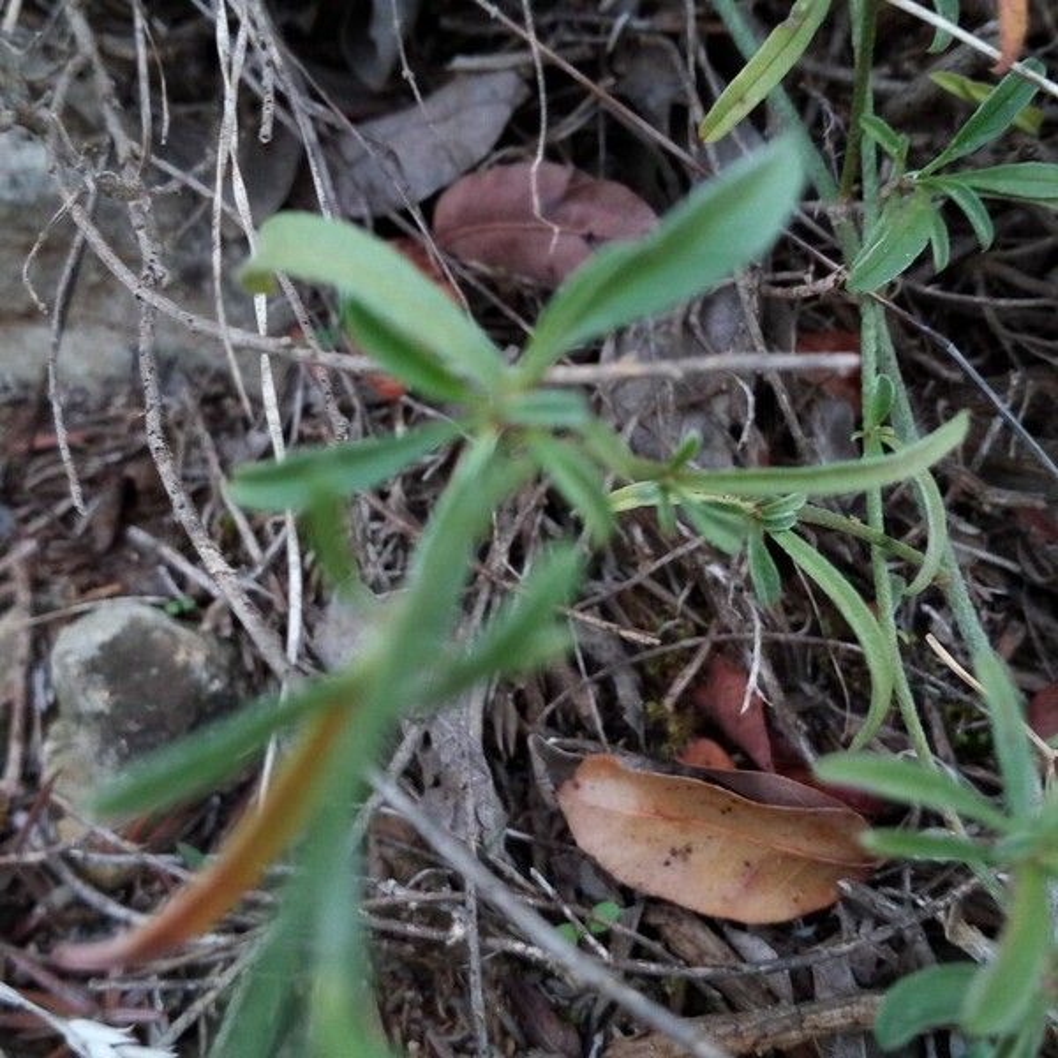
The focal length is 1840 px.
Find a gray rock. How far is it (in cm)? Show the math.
Position in the image: (127, 692)
Edge pixels: (44, 764), (196, 632)
Size in pixels = √((196 − 44)² + (764 − 632)²) = 201 px
True size ≈ 3.8 cm
Depth = focal length × true size / size in pixels = 1840 × 3.8 / 201 = 34.8 cm
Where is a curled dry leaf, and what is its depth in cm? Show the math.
Position in the image: (716, 840)
Edge pixels: (561, 804), (868, 871)
Size in pixels = √((868 − 561)² + (871 − 804)²) = 314 px
True size ≈ 5.3 cm
Depth = focal length × true size / size in pixels = 1840 × 5.3 / 314 = 31.1 cm
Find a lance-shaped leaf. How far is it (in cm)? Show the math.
Position in the image: (815, 475)
Edge pixels: (614, 503), (960, 443)
Size in pixels = √((960 − 614)² + (503 − 443)²) = 351 px
True size ≈ 4.5 cm
Depth = focal length × true size / size in pixels = 1840 × 4.5 / 351 = 23.6 cm
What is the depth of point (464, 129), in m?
0.385
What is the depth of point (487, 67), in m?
0.385
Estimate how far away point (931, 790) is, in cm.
22.4
